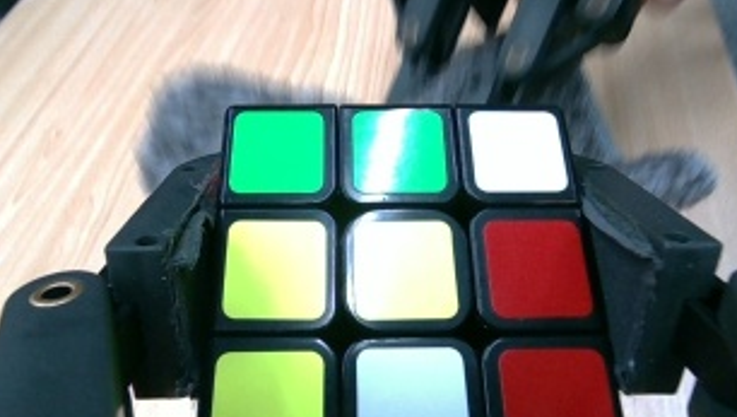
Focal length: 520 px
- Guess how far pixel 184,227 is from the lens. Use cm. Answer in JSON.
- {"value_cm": 7.8}
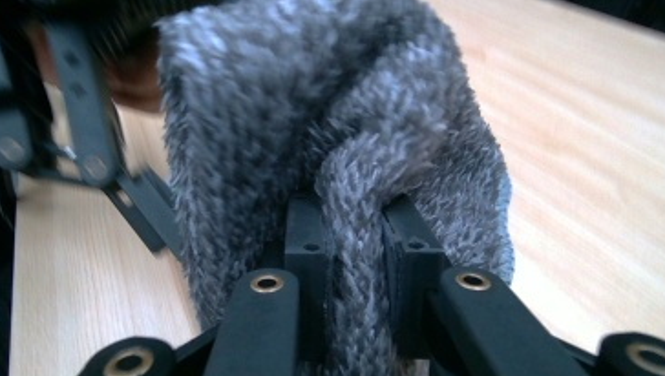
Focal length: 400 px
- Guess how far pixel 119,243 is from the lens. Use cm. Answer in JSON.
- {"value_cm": 23.6}
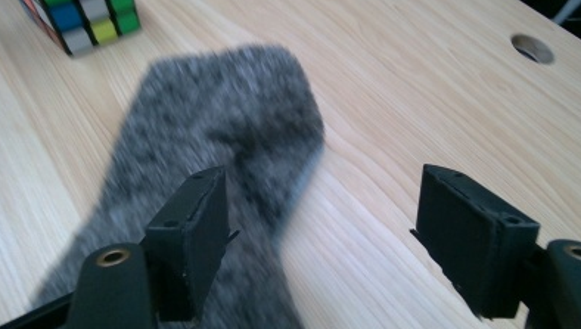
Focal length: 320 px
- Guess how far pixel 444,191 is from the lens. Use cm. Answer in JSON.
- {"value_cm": 8.5}
